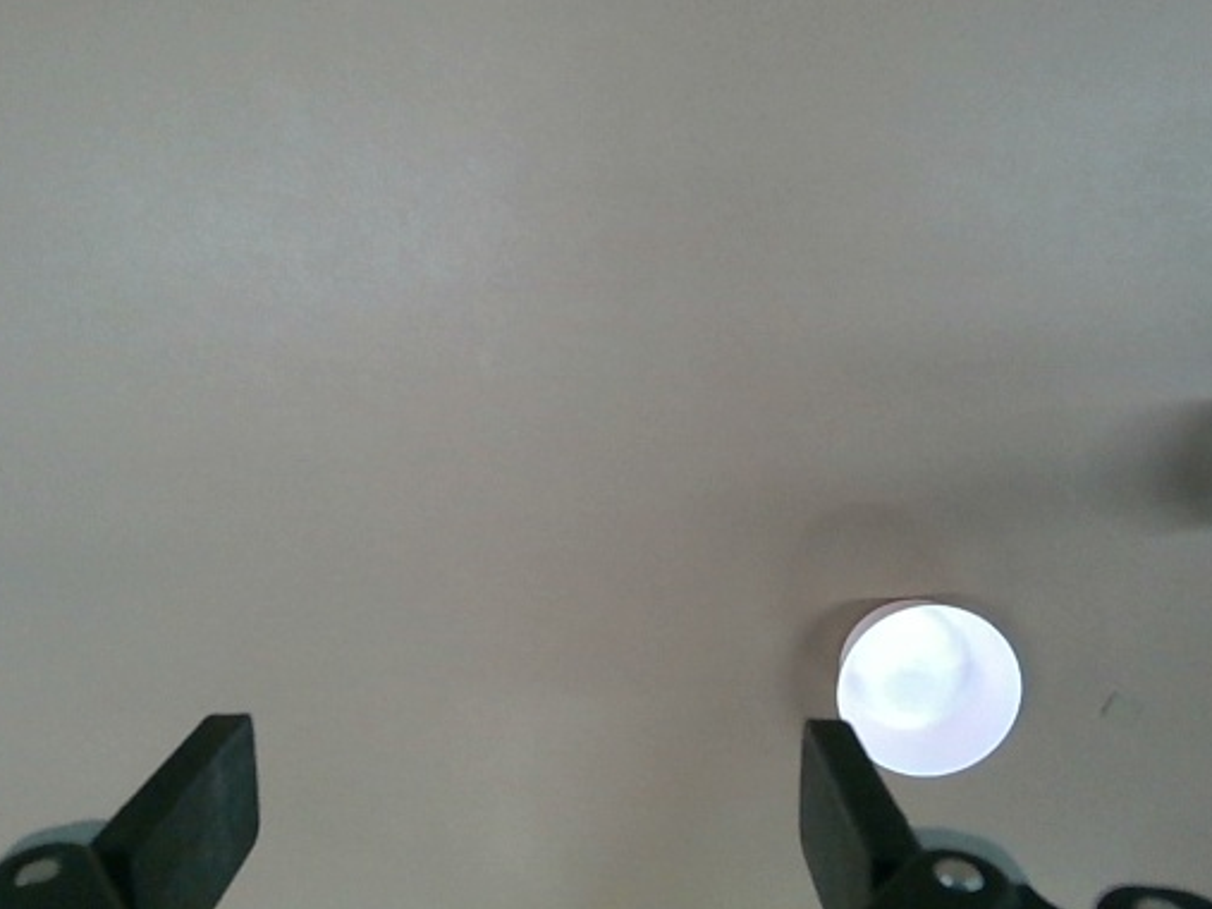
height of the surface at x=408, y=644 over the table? It's 0.0 cm up.
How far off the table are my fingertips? I'd estimate 46.4 cm.
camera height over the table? The camera is at 61.6 cm.
